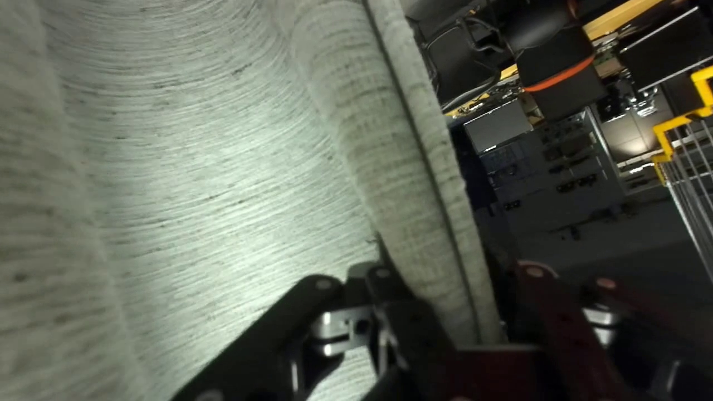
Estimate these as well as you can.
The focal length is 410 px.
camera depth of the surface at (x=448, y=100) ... 2799 millimetres
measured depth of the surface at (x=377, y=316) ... 107 millimetres
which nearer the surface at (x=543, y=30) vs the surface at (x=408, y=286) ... the surface at (x=408, y=286)
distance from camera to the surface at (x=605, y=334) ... 115 millimetres
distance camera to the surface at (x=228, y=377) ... 85 millimetres
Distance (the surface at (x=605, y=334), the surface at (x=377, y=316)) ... 65 millimetres
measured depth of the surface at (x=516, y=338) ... 122 millimetres
